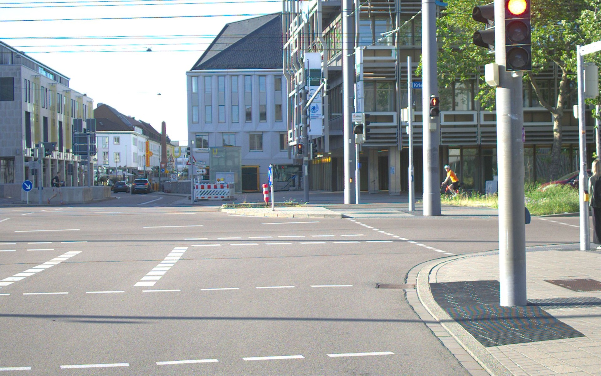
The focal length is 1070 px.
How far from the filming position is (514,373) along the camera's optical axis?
798 cm

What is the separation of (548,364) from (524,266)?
7.60 meters

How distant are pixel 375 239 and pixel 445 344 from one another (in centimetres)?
1271

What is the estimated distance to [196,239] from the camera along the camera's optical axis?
22220 mm

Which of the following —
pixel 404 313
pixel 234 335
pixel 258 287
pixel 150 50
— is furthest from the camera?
pixel 150 50

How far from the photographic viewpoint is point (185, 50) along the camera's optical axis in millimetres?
37152

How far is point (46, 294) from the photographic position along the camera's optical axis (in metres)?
12.8

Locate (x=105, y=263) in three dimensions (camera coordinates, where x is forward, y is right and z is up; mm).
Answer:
(17247, -3111, -1264)

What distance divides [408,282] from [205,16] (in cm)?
2447

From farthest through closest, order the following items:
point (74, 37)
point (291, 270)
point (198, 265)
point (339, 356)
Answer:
point (74, 37) > point (198, 265) > point (291, 270) > point (339, 356)

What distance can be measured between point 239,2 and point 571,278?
72.1 feet

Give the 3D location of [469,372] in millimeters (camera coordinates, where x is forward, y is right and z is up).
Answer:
(8078, 1287, -1405)

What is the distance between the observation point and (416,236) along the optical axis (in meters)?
22.7

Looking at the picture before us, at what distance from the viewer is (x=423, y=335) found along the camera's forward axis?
977cm

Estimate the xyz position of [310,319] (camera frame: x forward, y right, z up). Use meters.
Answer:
(10.82, 0.13, -1.35)

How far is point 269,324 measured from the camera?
10393 mm

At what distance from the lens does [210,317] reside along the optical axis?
10.9 metres

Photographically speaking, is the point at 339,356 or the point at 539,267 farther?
the point at 539,267

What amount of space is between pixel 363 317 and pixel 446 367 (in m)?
2.58

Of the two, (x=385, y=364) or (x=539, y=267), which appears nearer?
(x=385, y=364)

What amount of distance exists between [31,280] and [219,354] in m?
6.35

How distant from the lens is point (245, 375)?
788cm

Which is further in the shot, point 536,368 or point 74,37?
point 74,37
